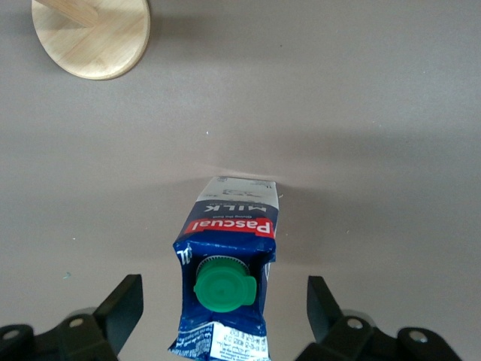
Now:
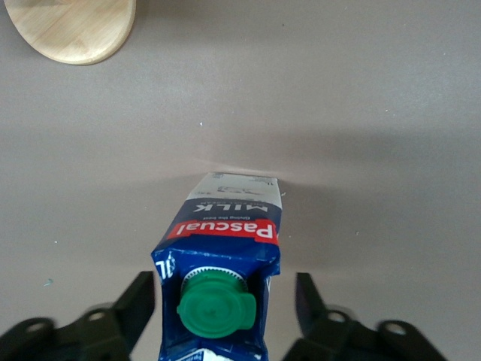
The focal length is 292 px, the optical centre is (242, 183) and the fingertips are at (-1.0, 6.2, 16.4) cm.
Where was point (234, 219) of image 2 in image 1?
[238, 218]
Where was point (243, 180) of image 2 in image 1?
[244, 184]
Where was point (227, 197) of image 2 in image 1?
[231, 199]
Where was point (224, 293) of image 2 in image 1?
[231, 276]
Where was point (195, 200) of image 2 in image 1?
[205, 201]
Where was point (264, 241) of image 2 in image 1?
[263, 235]
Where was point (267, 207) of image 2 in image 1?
[266, 208]
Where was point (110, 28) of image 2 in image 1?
[127, 48]
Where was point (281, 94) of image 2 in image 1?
[279, 106]
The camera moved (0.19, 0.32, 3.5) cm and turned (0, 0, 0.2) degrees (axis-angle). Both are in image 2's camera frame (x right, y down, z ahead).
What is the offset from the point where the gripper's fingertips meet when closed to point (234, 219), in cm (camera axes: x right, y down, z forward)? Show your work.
In image 1: (238, 218)
Lens distortion: small
Without the rotation = (238, 218) rotated by (0, 0, -0.2) degrees = (238, 218)
Shift in x = 238 − 234 = 4 px, too small to triangulate
Estimated depth ≈ 16.4 cm
Right of the camera = (x − centre x) × depth / focal length = (234 − 242) × 16.4 / 292 = -0.4 cm
Down from the camera = (y − centre y) × depth / focal length = (219 − 183) × 16.4 / 292 = 2.0 cm
Offset = (right, down, depth) − fingertips = (-0.4, 2.0, 16.4) − (-1.0, 6.2, 16.4) = (0.6, -4.2, 0.0) cm
Is that point where the fingertips would close? no
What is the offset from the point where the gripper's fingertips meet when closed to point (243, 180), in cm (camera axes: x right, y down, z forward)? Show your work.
In image 1: (244, 184)
Lens distortion: small
Without the rotation = (244, 184) rotated by (0, 0, -0.2) degrees = (244, 184)
Shift in y = 184 − 180 = 4 px, too small to triangulate
Estimated depth ≈ 28.5 cm
Right of the camera = (x − centre x) × depth / focal length = (243 − 242) × 28.5 / 292 = 0.1 cm
Down from the camera = (y − centre y) × depth / focal length = (180 − 183) × 28.5 / 292 = -0.3 cm
Offset = (right, down, depth) − fingertips = (0.1, -0.3, 28.5) − (-1.0, 6.2, 16.4) = (1.1, -6.5, 12.1) cm
Is that point where the fingertips would close? no
